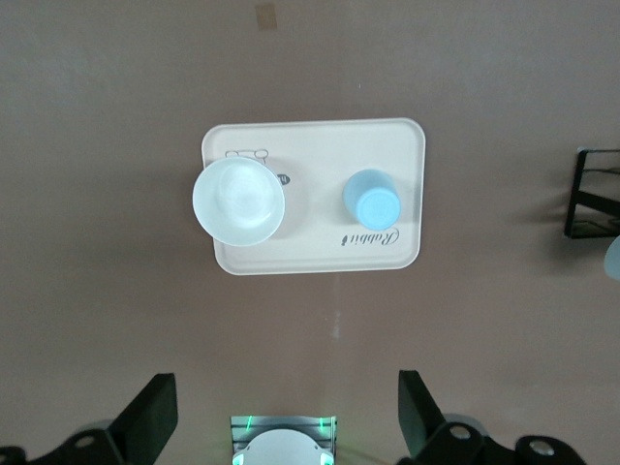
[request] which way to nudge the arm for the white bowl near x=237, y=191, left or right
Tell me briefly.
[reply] The white bowl near x=237, y=191 lies to the gripper's left.
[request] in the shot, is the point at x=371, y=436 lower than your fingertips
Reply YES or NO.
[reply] YES.
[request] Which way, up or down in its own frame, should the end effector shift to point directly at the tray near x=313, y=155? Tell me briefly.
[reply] Shift up.
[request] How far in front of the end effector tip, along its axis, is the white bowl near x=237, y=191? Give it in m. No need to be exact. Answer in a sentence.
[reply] Ignoring sideways offset, the white bowl near x=237, y=191 is ahead of the fingertips along the gripper's axis by 0.37 m.
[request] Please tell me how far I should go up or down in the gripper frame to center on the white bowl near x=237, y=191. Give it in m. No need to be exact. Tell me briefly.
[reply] Move the gripper 0.09 m up.
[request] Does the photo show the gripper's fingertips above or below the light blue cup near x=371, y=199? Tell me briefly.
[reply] In the photo, the gripper's fingertips are below the light blue cup near x=371, y=199.
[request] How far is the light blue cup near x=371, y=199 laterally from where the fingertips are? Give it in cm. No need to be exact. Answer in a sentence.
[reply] The lateral move that lines the hand up with the light blue cup near x=371, y=199 is 8 cm right.
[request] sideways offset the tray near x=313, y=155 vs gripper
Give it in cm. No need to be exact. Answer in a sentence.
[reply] Taken left-right from the claw, the tray near x=313, y=155 is located 1 cm right.
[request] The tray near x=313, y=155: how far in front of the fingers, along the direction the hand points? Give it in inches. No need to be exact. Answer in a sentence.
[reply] Depth-wise, along the approach, the tray near x=313, y=155 lies in front of the fingers by 15 in.
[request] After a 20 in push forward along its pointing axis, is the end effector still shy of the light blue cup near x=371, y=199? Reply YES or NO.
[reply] NO
